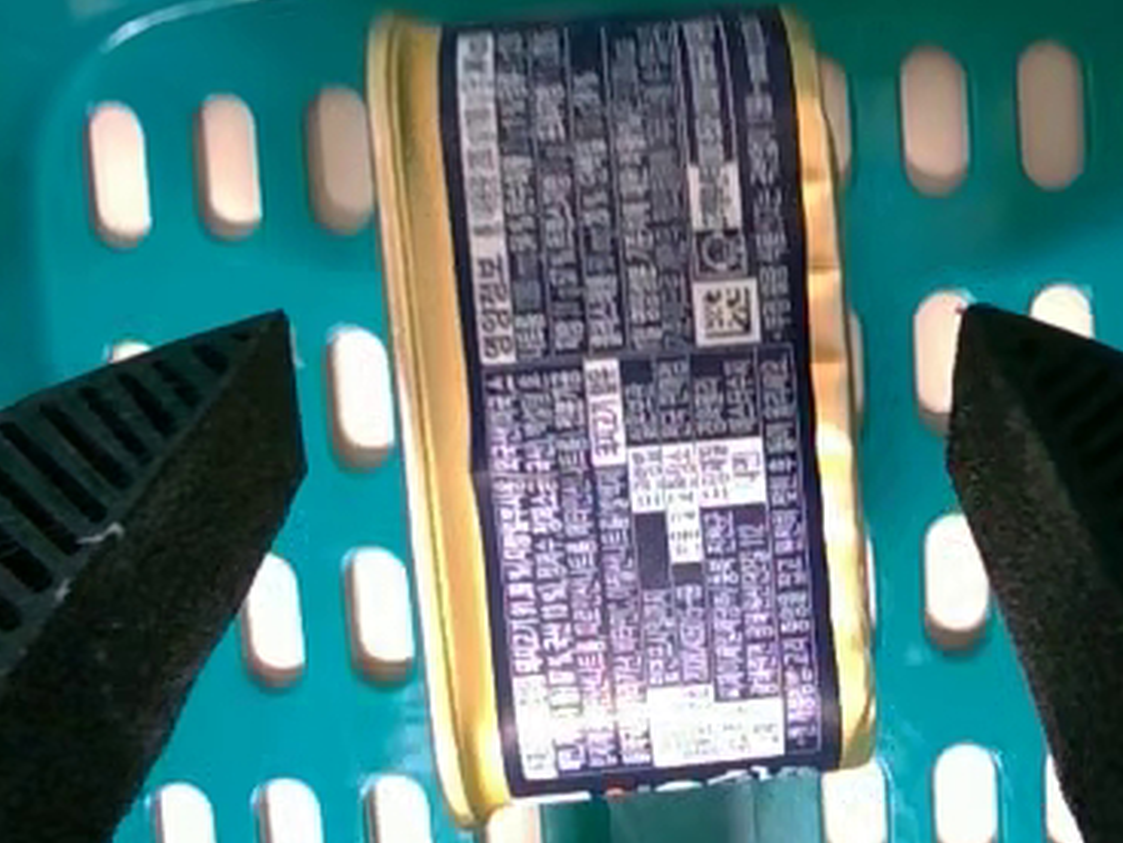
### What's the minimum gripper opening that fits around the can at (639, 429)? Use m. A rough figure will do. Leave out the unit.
0.05

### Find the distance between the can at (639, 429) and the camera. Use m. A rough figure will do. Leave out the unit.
0.14

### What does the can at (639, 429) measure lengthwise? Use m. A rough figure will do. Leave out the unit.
0.09

